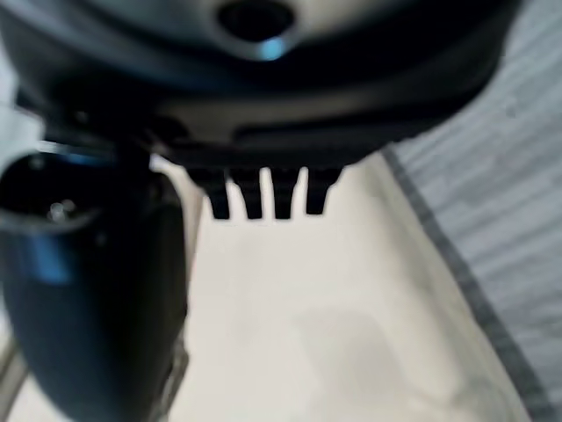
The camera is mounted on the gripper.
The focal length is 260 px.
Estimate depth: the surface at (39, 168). Around 5.5 cm
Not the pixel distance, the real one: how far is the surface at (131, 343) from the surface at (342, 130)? Around 7.3 cm
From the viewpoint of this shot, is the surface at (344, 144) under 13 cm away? Yes
